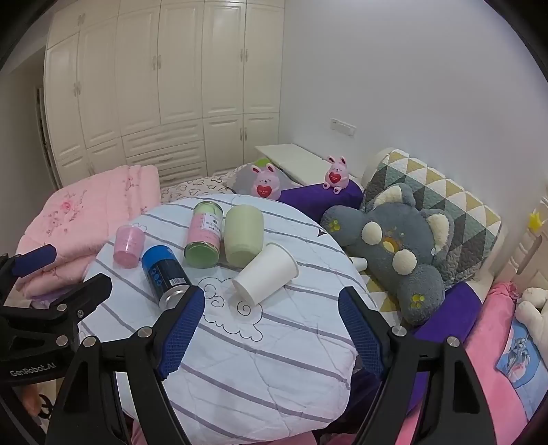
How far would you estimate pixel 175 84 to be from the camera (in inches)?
55.87

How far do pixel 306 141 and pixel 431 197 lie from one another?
4.119 ft

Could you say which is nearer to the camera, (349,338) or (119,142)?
(349,338)

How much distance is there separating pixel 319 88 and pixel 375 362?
1.743 m

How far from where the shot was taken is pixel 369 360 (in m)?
0.067

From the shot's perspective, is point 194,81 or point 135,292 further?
point 194,81

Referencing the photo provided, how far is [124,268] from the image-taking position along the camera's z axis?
0.344 meters

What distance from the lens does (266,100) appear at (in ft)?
6.159

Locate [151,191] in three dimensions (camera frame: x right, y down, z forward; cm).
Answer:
(-72.4, -19.3, 110.9)

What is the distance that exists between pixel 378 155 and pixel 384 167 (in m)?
0.092

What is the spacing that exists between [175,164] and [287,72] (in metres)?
1.385

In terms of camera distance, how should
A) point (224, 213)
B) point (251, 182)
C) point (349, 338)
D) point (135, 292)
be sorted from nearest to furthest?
point (349, 338) → point (135, 292) → point (224, 213) → point (251, 182)

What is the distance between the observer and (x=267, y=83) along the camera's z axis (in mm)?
1770

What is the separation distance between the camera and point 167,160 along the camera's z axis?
5.803ft

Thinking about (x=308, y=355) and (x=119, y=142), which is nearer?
(x=308, y=355)

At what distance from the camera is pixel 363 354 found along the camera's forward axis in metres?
0.073

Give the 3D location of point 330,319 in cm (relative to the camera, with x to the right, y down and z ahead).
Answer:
(8.7, 14.6, 29.2)

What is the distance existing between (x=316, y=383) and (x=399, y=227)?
66.1 cm

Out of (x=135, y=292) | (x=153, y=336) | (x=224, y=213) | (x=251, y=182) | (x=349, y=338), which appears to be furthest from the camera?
(x=251, y=182)

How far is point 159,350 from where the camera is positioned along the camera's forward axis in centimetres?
5.9

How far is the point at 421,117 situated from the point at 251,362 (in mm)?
1175

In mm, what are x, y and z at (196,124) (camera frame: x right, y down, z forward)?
(-703, -918, 1726)

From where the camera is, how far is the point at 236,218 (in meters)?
0.387
